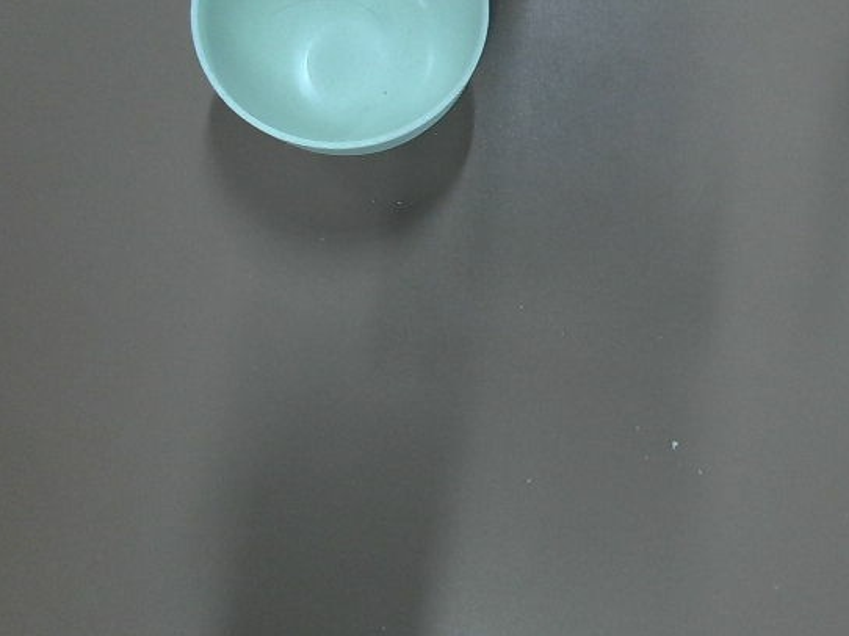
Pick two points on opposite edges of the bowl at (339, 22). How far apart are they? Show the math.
Real size ≈ 13.2 cm
Edge pixels: (193, 33), (486, 33)
Apparent size = 486 - 193 = 293 px
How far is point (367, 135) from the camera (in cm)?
37.0
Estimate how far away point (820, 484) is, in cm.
35.2
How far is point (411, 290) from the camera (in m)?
0.364
